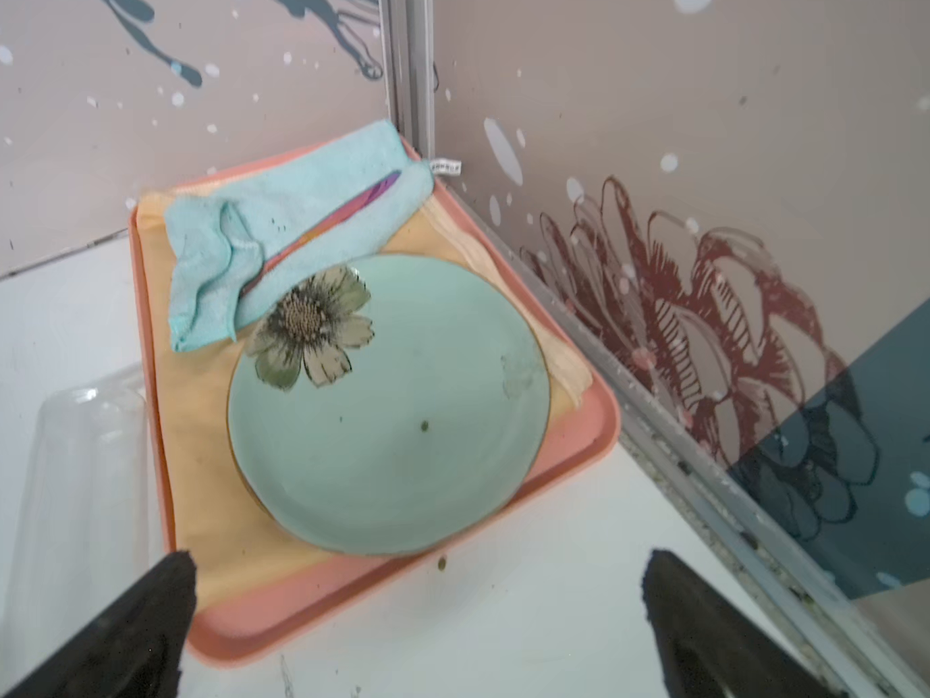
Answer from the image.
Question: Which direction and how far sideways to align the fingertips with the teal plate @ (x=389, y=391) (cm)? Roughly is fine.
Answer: left: 2 centimetres

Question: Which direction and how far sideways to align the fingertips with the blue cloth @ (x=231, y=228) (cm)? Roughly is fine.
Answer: left: 16 centimetres

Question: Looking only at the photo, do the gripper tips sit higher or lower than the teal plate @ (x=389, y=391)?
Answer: lower

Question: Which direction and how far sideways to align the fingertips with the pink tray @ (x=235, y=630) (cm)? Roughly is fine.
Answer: left: 9 centimetres

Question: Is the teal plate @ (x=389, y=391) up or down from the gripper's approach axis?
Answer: down

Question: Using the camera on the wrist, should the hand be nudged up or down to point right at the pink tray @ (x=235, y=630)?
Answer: down

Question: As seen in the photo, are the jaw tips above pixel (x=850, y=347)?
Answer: no

